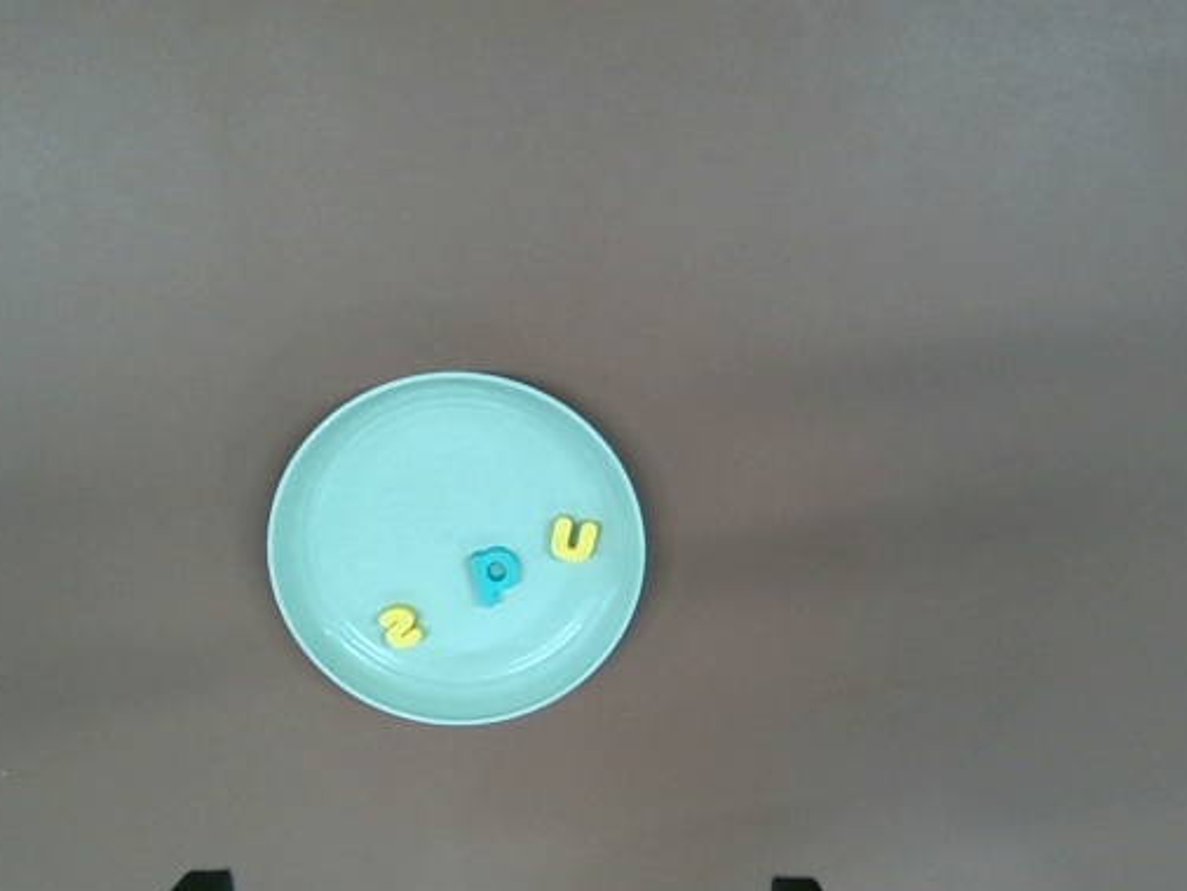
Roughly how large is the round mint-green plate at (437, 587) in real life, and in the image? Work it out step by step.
True size: about 19.8 cm
Opposite edges: (268, 548), (643, 548)
Size in the image = 643 - 268 = 375 px
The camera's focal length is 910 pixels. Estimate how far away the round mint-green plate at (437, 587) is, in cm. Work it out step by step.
Distance from the camera = focal length * true size / size in the image = 910 * 19.8 / 375 = 48.0 cm
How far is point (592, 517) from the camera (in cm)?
49.5
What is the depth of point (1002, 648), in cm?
54.9
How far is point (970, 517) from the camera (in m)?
0.52
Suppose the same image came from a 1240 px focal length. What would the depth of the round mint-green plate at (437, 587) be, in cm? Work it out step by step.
Distance from the camera = focal length * true size / size in the image = 1240 * 19.8 / 375 = 65.5 cm
